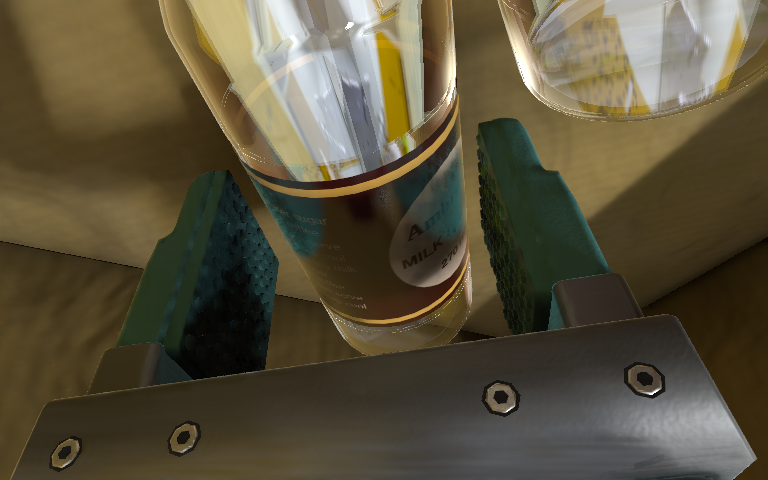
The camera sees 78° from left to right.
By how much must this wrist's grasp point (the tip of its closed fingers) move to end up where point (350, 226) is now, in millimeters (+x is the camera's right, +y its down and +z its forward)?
(-2, 8, -28)

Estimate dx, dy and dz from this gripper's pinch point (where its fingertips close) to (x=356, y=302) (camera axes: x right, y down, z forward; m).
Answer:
(-0.003, 0.028, 0.000)

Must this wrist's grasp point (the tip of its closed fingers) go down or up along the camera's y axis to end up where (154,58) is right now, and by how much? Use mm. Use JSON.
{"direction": "up", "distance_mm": 37}

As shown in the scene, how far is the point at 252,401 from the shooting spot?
0.067 m

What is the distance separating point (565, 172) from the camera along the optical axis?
0.168 m

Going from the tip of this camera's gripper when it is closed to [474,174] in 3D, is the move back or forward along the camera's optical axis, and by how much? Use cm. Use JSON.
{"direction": "forward", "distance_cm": 3.5}

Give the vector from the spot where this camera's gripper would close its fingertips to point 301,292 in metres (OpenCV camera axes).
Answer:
(-0.033, 0.035, 0.087)

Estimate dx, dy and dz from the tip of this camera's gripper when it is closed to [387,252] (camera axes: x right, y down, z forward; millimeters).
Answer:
(6, 14, -19)

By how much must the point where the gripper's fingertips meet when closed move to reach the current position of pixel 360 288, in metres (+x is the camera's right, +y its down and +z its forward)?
(-0.001, 0.024, -0.007)

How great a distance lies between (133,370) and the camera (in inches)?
3.18

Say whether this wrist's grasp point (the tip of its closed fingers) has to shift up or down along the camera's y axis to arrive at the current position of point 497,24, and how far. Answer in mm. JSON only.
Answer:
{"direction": "up", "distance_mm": 45}

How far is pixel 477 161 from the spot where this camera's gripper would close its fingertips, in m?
0.050

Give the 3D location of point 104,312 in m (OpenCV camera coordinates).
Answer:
(-0.105, 0.027, 0.178)

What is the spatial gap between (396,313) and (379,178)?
5.3 cm

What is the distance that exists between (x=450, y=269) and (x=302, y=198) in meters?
0.053

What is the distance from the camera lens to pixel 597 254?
81 millimetres

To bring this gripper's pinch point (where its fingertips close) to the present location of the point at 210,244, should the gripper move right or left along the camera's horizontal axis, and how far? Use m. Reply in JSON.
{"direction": "left", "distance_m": 0.033}

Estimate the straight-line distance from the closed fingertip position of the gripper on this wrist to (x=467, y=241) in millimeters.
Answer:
34

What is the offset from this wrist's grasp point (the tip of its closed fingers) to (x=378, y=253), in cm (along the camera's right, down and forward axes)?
(0.4, 1.4, -1.9)

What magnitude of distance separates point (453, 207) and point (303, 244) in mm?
38
